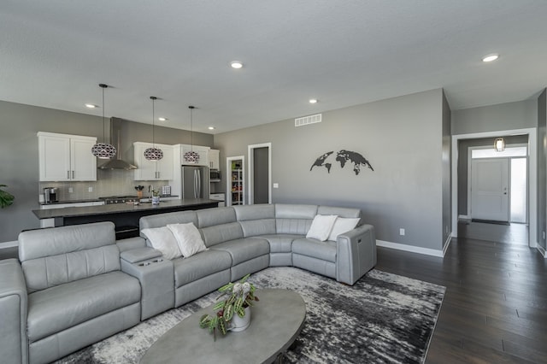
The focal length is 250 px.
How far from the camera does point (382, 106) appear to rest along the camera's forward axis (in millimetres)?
4926

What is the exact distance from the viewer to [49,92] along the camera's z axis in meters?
4.43

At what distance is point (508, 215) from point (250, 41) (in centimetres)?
894

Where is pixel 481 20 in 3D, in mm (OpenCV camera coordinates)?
(2017, -1570, 2402)

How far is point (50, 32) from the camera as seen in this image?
103 inches

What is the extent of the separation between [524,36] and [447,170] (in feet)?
8.79

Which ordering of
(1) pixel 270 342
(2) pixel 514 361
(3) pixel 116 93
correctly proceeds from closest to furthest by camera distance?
(1) pixel 270 342 → (2) pixel 514 361 → (3) pixel 116 93

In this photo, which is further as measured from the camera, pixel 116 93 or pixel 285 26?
pixel 116 93

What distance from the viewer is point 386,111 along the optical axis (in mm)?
4875

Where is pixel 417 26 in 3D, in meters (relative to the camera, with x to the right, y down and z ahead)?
(1.46, -1.57, 2.51)

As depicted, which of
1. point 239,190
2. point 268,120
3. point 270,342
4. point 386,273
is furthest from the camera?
point 239,190

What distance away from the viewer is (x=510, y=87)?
13.8ft

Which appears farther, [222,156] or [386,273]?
[222,156]

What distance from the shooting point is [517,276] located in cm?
346

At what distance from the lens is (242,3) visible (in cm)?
217

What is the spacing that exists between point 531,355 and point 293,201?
189 inches

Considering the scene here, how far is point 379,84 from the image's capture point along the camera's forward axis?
406cm

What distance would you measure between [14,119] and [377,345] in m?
7.32

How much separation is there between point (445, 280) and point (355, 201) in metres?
2.22

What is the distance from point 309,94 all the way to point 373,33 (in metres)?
2.00

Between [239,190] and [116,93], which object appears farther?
[239,190]

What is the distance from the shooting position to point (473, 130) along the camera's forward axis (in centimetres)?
537

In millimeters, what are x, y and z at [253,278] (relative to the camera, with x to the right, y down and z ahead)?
(-282, 1362, 3480)
